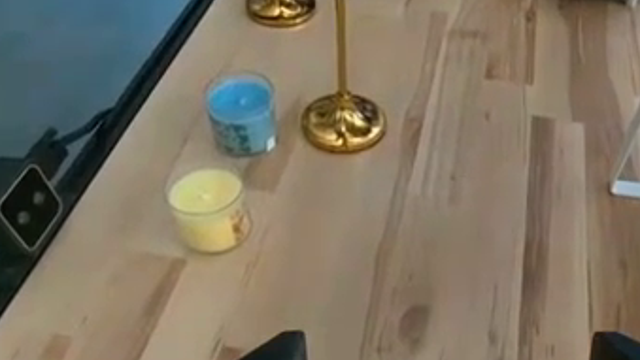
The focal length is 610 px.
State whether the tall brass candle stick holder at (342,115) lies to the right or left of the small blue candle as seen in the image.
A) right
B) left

A

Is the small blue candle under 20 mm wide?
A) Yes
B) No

B

